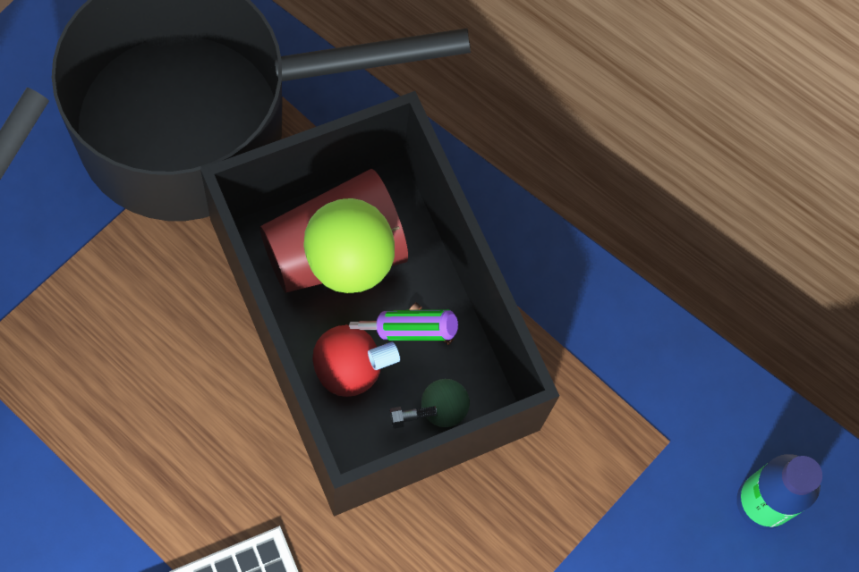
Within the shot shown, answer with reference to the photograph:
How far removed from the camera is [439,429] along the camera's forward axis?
1.334 metres

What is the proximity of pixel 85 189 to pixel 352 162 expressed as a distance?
9.88 inches

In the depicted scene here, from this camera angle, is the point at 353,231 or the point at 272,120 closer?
the point at 353,231

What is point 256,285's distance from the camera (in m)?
1.244

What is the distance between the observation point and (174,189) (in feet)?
4.300

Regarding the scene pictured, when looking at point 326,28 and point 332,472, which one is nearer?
point 332,472

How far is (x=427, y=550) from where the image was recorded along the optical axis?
1.301 metres

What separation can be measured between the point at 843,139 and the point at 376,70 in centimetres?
68.6

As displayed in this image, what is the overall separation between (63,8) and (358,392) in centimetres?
48.9

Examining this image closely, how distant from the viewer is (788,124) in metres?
1.297

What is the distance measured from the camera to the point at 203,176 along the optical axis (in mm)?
1273

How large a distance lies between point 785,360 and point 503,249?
0.439 m

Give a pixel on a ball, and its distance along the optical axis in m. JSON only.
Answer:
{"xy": [446, 402], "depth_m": 1.299}

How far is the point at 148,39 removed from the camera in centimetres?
143.8

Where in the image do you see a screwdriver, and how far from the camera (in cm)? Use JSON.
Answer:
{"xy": [412, 324], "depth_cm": 125.2}

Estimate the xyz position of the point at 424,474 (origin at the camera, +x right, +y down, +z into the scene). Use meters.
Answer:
(-0.004, 0.164, 1.300)

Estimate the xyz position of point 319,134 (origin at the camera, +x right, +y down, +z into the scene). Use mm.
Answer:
(-95, -131, 1293)

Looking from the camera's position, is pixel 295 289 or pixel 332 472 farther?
pixel 295 289

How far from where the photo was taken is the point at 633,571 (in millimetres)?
1308
